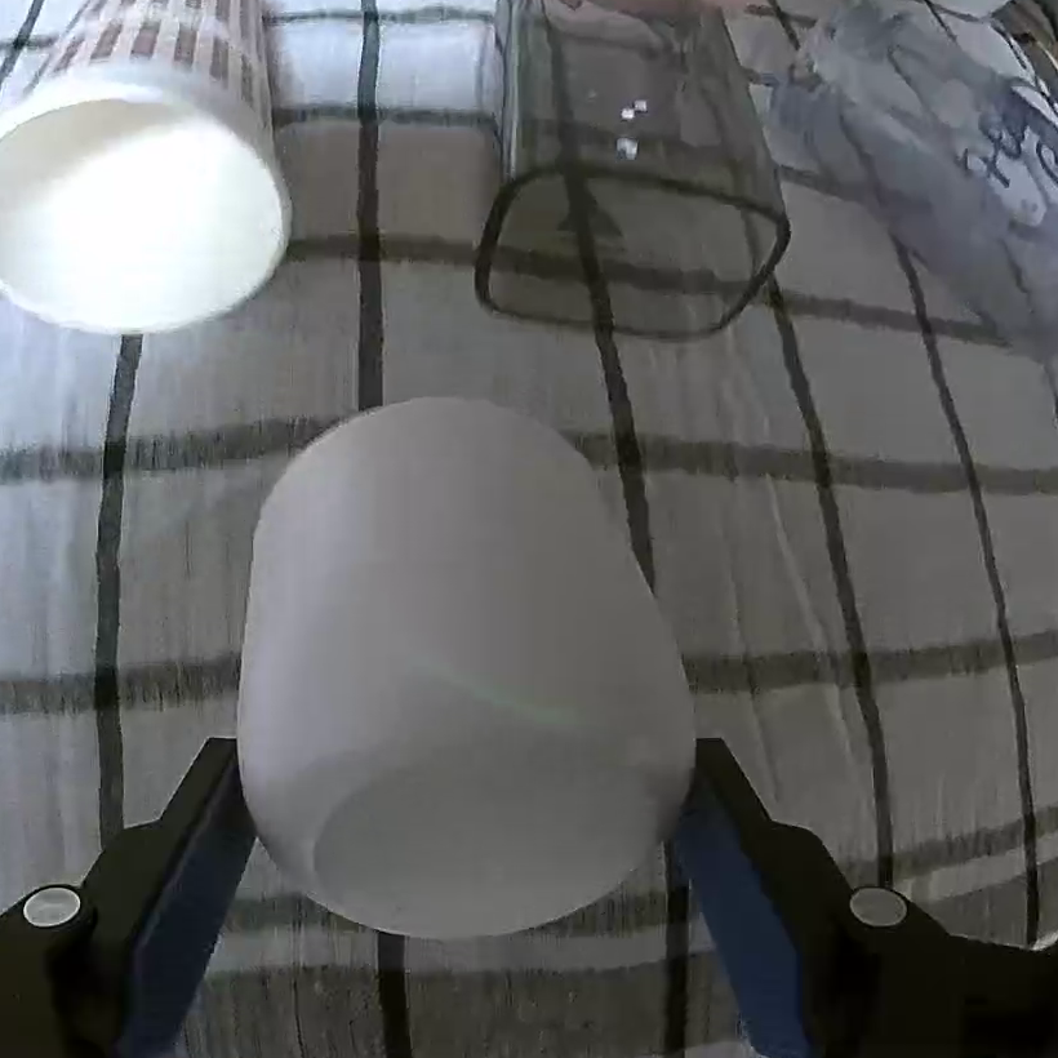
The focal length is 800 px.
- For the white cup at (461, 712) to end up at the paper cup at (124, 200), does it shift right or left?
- left
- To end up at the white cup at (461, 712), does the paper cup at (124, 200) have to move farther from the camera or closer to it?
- closer
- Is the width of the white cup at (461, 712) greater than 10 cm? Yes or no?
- no
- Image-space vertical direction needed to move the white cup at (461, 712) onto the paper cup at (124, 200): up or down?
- up
